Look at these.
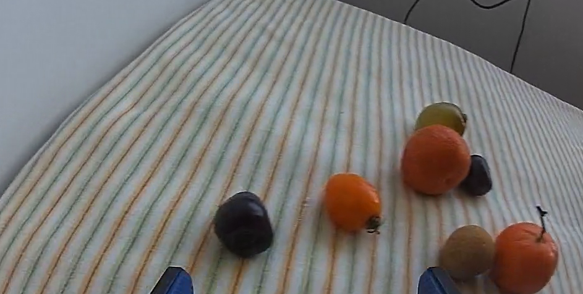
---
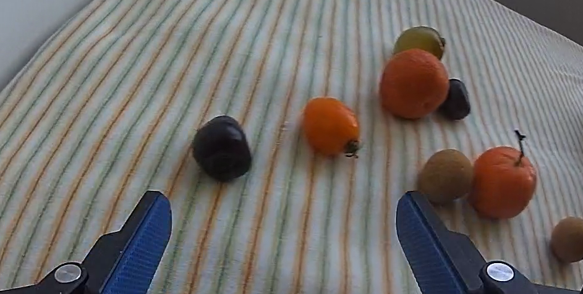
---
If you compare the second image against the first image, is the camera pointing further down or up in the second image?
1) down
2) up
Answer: 1
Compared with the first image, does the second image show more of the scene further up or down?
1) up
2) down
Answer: 2
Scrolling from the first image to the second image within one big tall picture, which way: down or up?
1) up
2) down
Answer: 2
